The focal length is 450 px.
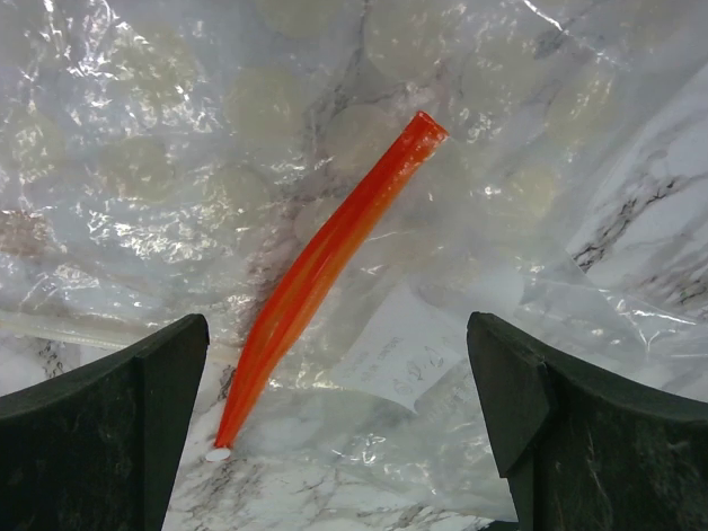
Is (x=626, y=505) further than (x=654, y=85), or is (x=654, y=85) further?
(x=654, y=85)

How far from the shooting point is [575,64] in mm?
174

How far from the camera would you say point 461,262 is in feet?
0.74

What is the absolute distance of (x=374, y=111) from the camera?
17.6 cm

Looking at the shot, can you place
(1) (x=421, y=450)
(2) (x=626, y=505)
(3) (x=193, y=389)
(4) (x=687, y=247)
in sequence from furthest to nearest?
(1) (x=421, y=450), (4) (x=687, y=247), (3) (x=193, y=389), (2) (x=626, y=505)

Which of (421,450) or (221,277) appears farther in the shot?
(421,450)

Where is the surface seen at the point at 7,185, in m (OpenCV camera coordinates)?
(-0.140, -0.032, 0.178)

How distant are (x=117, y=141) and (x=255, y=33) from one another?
2.70 inches

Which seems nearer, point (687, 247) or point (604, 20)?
point (604, 20)

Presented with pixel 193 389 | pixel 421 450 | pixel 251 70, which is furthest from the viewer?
pixel 421 450

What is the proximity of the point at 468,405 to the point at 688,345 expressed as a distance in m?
0.15

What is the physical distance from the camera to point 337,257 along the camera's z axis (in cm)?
18.0

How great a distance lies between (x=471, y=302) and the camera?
0.798ft

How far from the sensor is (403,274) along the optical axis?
0.743 feet

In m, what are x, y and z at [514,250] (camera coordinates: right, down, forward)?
(0.082, -0.007, 0.225)

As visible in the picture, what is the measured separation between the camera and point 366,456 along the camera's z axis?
323 millimetres

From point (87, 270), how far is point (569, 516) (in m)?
0.21

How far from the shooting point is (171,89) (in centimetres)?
16.4

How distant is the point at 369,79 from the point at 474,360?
11.0 cm

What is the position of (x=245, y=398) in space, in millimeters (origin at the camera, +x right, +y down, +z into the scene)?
(-61, 74, 248)

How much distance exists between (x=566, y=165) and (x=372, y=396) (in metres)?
0.18

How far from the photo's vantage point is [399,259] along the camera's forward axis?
0.22 meters

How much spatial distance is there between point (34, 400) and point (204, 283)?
0.457ft
